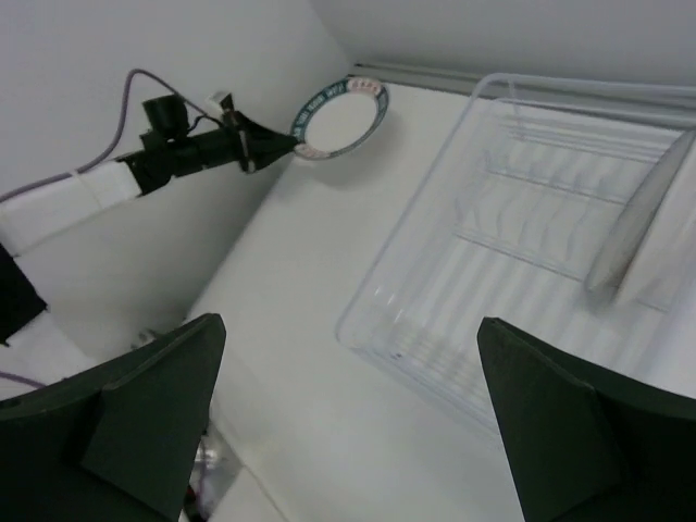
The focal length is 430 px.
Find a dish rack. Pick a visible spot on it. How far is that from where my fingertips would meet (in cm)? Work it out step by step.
Where the fingertips would meet: pixel (347, 328), depth ≈ 14.9 cm
Dish rack: pixel (501, 231), depth ≈ 58.4 cm
Forward = object depth − fingertip depth = 58.4 − 14.9 = 43.5 cm
Right of the fingertips ≈ 20.2 cm
Down from the fingertips ≈ -7.0 cm
Distance = √(forward² + right² + down²) = √(43.5² + 20.2² + (-7.0)²) = 48.5 cm
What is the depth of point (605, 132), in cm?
56.3
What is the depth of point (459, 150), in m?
0.678
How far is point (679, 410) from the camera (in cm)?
6.9
